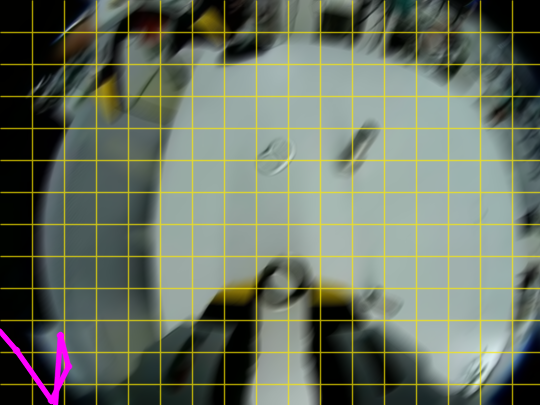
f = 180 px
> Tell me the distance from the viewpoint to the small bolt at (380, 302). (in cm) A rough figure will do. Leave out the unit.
14
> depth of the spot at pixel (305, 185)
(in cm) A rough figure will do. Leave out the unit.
20
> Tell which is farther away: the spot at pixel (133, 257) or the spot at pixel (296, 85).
spot at pixel (296, 85)
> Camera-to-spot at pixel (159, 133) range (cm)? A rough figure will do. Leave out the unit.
23
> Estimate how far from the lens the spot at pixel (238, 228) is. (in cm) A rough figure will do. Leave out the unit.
19
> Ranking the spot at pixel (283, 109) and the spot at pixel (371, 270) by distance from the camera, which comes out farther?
spot at pixel (283, 109)
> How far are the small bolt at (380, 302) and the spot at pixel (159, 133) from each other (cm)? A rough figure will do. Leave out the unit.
38
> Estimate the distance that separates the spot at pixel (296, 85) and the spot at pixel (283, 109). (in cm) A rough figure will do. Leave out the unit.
6
